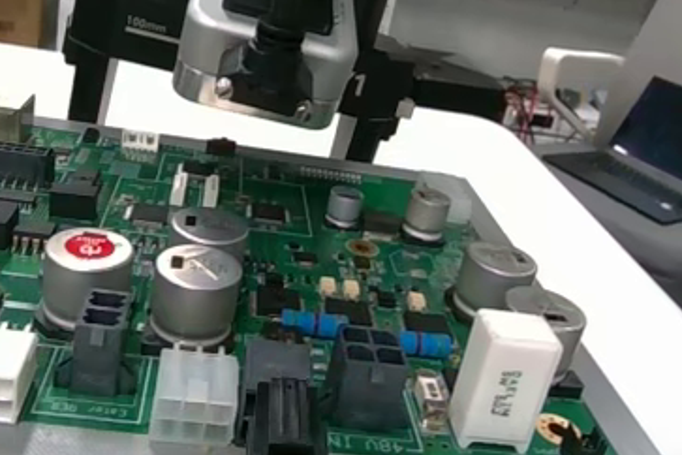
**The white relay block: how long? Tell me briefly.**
Approximately 2.5 centimeters.

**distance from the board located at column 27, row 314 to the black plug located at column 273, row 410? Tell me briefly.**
6.6 centimeters or so.

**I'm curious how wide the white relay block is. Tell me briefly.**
About 1.6 centimeters.

